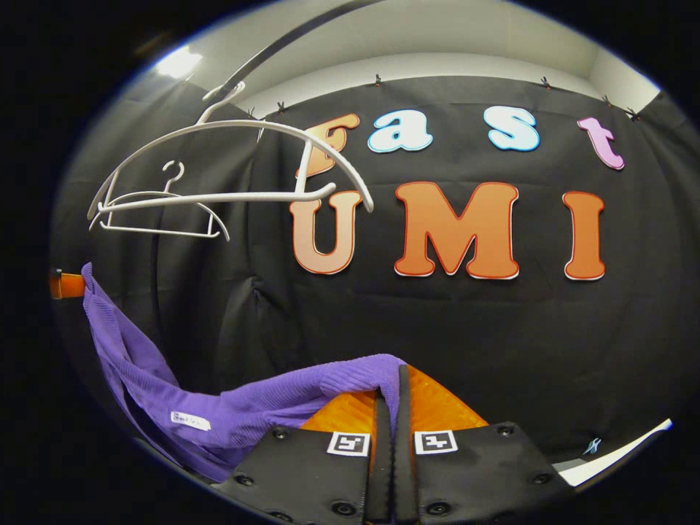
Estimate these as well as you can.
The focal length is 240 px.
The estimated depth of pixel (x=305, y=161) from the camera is 0.19 m.
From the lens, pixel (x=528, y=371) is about 0.49 m away.
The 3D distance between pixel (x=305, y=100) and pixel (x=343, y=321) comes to 1.34 m.
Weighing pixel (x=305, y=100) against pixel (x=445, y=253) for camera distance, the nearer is pixel (x=445, y=253).
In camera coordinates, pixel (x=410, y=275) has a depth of 0.68 m.
